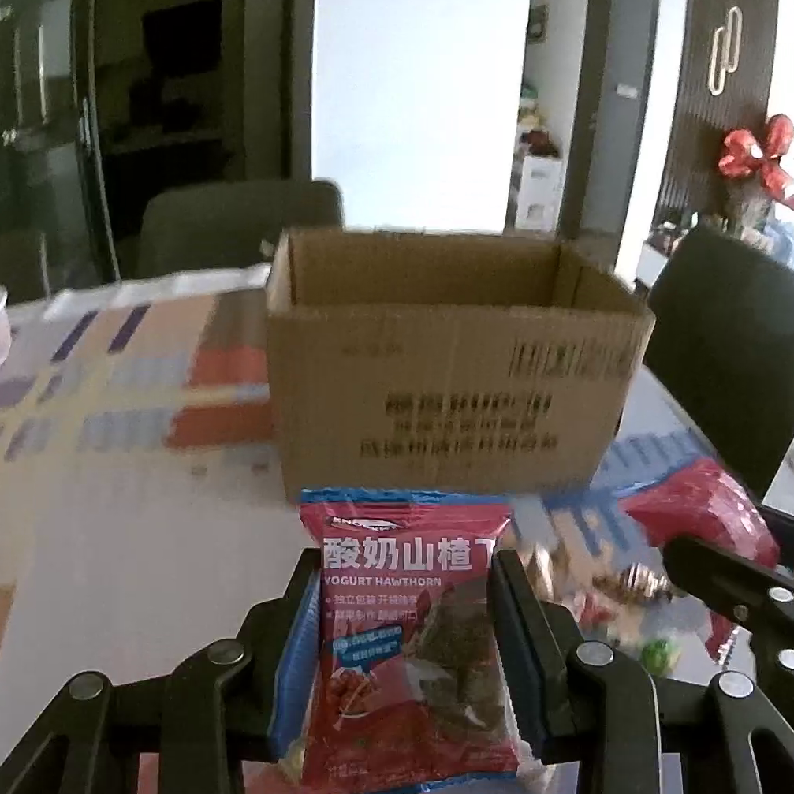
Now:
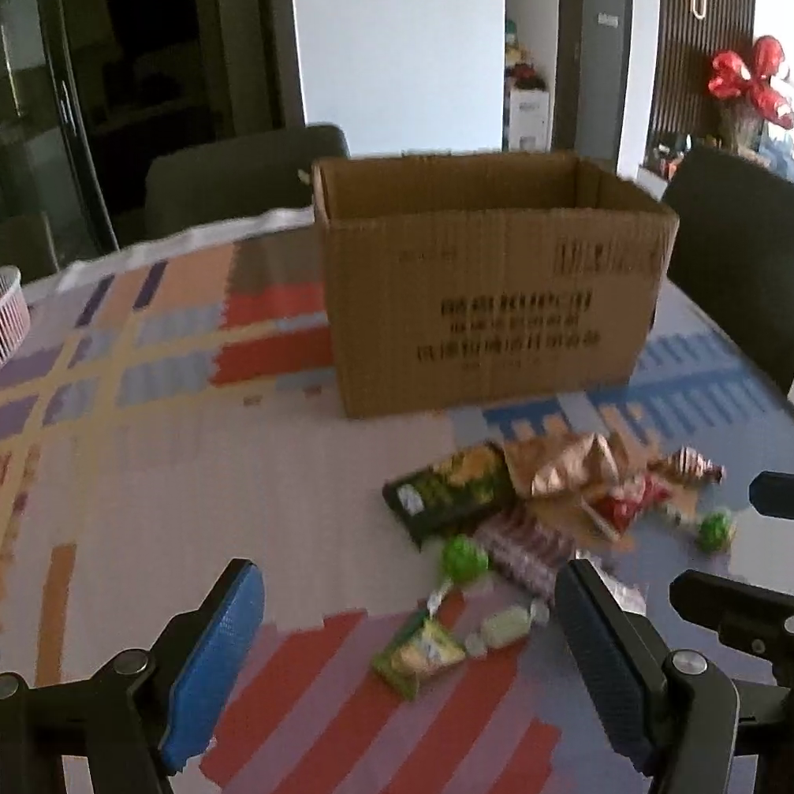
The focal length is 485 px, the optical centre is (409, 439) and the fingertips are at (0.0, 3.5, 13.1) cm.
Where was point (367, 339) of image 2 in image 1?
[307, 431]
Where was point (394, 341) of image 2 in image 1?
[336, 435]
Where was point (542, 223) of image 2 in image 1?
[500, 322]
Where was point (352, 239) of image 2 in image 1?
[292, 328]
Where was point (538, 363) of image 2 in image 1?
[490, 466]
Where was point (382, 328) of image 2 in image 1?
[324, 420]
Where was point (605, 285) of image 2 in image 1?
[566, 388]
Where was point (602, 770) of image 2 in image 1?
out of view
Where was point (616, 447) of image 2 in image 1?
[561, 560]
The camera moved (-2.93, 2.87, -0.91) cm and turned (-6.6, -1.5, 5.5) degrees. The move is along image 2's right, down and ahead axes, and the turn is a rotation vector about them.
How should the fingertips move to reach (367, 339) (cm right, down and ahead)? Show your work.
Same point in image 1: (307, 431)
Lens distortion: small
Without the rotation = (307, 431) rotated by (6.6, 1.5, -5.5) degrees = (316, 384)
Shift in x = 316 - 367 = -51 px
Pixels from centre = 316 - 409 = -93 px
Depth = (focal length · move right - pixels from centre · move ahead) / shift = (485 · (-2.93) - (-93) · (-0.91)) / (-51) = (-1421.05 - 84.63) / (-51) = -1505.68 / (-51) = 29.5 cm
Right of the camera = (x - centre x) · depth / focal length = (367 - 409) · 29.5 / 485 = -2.6 cm
Down from the camera = (y - centre y) · depth / focal length = (339 - 439) · 29.5 / 485 = -6.1 cm
Offset = (right, down, depth) - fingertips = (-2.6, -6.1, 29.5) - (0.0, 3.5, 13.1) = (-2.6, -9.6, 16.4) cm
Between the fingers? no
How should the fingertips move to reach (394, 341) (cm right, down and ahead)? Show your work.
Same point in image 1: (336, 435)
Lens distortion: small
Without the rotation = (336, 435) rotated by (6.6, 1.5, -5.5) degrees = (346, 385)
Shift in x = 346 - 394 = -48 px
Pixels from centre = 346 - 409 = -63 px
Depth = (focal length · move right - pixels from centre · move ahead) / shift = (485 · (-2.93) - (-63) · (-0.91)) / (-48) = (-1421.05 - 57.33) / (-48) = -1478.38 / (-48) = 30.8 cm
Right of the camera ≈ -0.9 cm
Down from the camera ≈ -6.4 cm
Offset = (right, down, depth) - fingertips = (-0.9, -6.4, 30.8) - (0.0, 3.5, 13.1) = (-0.9, -9.9, 17.7) cm
Between the fingers? no
